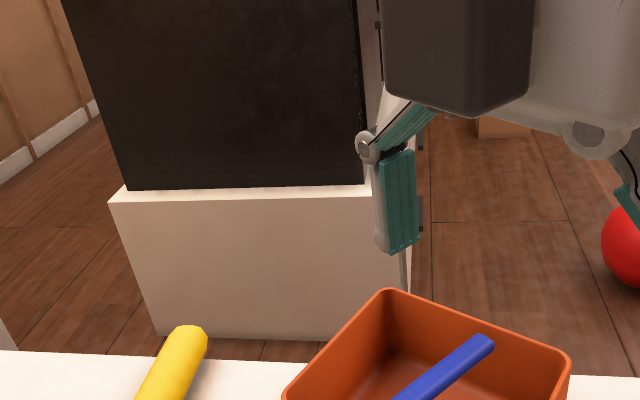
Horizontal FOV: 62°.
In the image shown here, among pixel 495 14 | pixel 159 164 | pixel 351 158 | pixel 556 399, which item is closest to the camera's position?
pixel 495 14

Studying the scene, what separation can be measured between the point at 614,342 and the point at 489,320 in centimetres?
29.4

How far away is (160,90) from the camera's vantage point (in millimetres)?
1172

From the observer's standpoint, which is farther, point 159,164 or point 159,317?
point 159,317

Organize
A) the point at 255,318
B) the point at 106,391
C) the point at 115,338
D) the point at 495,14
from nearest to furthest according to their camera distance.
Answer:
the point at 495,14 → the point at 106,391 → the point at 255,318 → the point at 115,338

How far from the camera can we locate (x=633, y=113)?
0.114 meters

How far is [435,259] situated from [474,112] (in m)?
1.592

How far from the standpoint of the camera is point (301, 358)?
1.380m

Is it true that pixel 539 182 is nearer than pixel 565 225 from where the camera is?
No

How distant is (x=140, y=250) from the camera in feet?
4.466

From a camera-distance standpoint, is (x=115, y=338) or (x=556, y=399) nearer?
(x=556, y=399)

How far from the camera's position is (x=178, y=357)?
364 mm

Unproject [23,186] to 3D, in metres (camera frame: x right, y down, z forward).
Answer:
(-1.424, -0.065, 2.544)

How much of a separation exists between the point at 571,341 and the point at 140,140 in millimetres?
1160

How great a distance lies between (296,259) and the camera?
1.291 m

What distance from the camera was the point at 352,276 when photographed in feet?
4.229

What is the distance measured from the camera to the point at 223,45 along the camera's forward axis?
3.591 feet

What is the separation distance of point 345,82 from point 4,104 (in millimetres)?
2266

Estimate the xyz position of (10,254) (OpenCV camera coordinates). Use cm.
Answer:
(-117.8, 20.7, 201.5)

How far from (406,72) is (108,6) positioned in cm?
112.5

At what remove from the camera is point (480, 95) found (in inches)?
4.70

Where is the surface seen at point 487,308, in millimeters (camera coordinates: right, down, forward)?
(459, 297, 1452)

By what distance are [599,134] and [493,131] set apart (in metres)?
2.339
